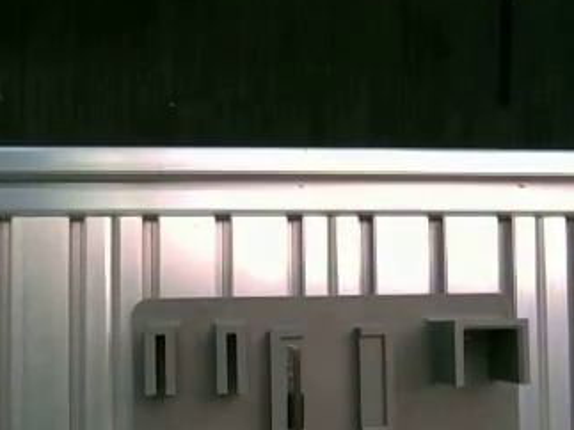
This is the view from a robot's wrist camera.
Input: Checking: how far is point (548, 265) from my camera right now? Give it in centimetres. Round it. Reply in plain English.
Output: Along the camera's viewing axis, point (548, 265) is 40 centimetres out.
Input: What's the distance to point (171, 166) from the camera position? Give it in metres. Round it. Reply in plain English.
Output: From where the picture was taken, point (171, 166) is about 0.39 metres away.
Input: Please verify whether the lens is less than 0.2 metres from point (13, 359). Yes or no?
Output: no
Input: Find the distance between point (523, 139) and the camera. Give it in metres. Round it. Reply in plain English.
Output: The z-distance from the camera to point (523, 139) is 1.27 metres.
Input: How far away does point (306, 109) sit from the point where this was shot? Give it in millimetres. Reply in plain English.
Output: The camera is separated from point (306, 109) by 1227 millimetres.
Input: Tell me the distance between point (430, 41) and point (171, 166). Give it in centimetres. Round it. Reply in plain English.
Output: The straight-line distance between point (430, 41) and point (171, 166) is 98 centimetres.
